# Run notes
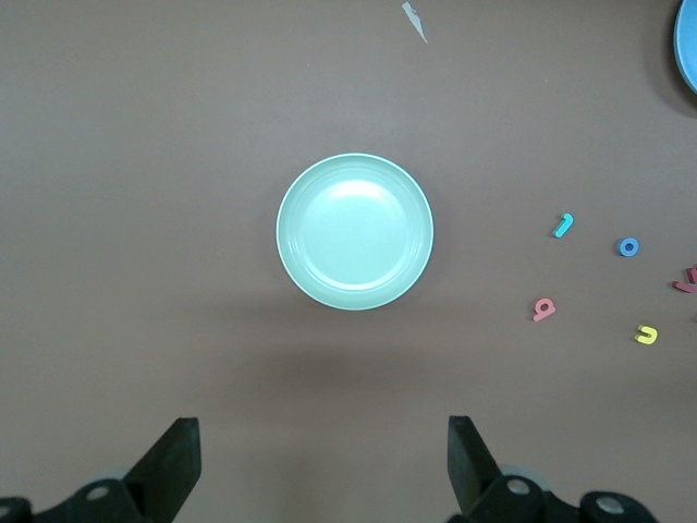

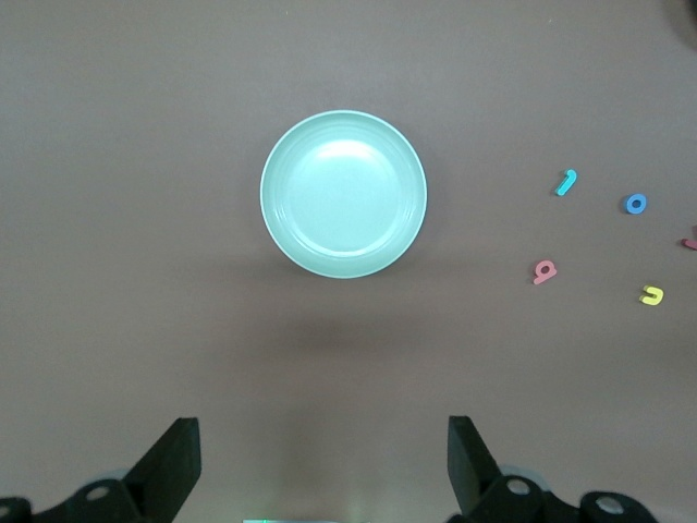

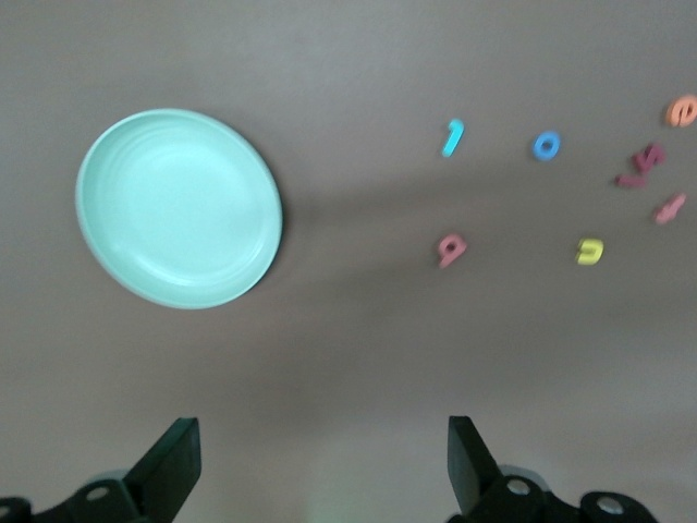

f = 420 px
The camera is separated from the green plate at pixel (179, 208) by 0.43 m.
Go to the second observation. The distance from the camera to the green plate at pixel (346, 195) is 0.52 m.
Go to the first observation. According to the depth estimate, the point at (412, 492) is 0.61 m from the camera.
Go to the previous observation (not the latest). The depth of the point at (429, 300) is 0.56 m.
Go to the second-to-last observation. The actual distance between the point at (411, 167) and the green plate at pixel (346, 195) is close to 0.09 m.
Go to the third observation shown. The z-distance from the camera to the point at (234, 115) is 0.41 m.
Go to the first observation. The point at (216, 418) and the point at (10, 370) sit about 0.29 m from each other.
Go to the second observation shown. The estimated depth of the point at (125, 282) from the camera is 0.55 m.
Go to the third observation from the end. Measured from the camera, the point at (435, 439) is 0.60 m away.
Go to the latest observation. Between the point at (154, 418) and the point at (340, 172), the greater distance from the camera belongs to the point at (154, 418).
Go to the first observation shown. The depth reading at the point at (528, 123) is 0.54 m.
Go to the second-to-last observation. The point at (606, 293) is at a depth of 0.56 m.
